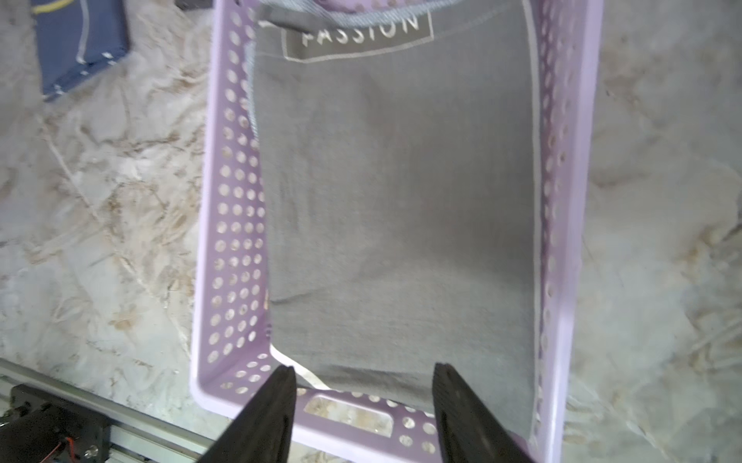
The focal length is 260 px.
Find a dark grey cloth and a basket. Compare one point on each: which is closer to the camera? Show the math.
Dark grey cloth: pixel (398, 139), depth ~ 18.1 cm
Basket: pixel (230, 344), depth ~ 23.0 cm
Compare the depths: 18.1 < 23.0
Closer: dark grey cloth
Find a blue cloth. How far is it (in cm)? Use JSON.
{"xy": [81, 32], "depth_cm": 34.9}
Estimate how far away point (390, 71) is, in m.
0.184
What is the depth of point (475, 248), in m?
0.165
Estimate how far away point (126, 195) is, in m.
0.341
